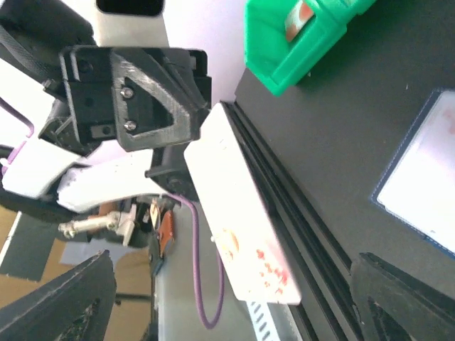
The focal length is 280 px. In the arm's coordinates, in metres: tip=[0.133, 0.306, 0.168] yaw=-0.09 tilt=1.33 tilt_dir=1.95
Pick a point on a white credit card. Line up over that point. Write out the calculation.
White credit card: pixel (229, 191)
Going straight down, the gripper lands: right of the image
Gap right in the image ~ -0.014 m
Gap up in the image ~ 0.039 m
Image right, in the arm's axes = (cos(yaw), sin(yaw)) = (cos(-0.09), sin(-0.09)) = (0.996, -0.090)
Image up, in the arm's axes = (-sin(yaw), cos(yaw)) = (0.090, 0.996)
Move = gap right * image right + gap up * image up = -0.014 * (0.996, -0.090) + 0.039 * (0.090, 0.996) = (-0.010, 0.040) m
Goal = tip + move = (0.133, 0.306) + (-0.010, 0.040) = (0.123, 0.346) m
Length of the move = sqrt((-0.010)**2 + 0.040**2) = 0.041 m
Lined up already (within 0.02 m)? 0.041 >= 0.02, so no
